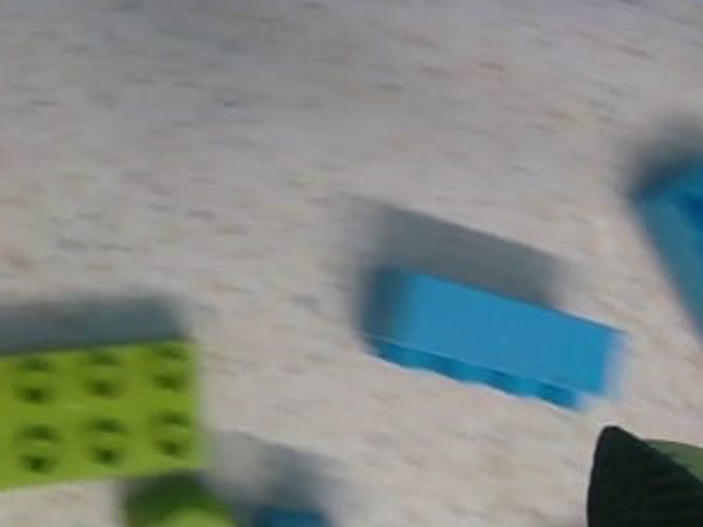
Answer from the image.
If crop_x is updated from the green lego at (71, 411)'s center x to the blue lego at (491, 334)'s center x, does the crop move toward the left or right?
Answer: Right
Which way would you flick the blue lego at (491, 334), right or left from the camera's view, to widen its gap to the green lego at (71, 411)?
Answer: Right
